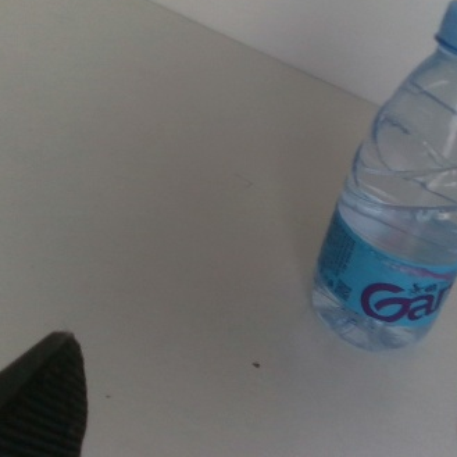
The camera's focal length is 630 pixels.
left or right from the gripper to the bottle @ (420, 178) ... right
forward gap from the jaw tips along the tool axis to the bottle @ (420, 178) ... 149mm
